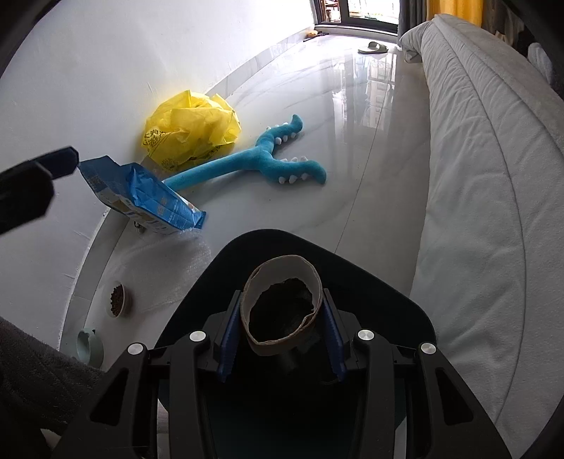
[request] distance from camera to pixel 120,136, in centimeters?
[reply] 51.5 cm
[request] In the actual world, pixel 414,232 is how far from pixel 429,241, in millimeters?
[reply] 257 mm
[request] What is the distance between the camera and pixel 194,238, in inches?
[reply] 21.6 in
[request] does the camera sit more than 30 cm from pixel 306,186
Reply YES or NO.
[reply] YES
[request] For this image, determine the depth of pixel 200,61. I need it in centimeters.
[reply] 63.6 cm
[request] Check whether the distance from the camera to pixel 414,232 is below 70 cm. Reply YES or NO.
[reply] YES
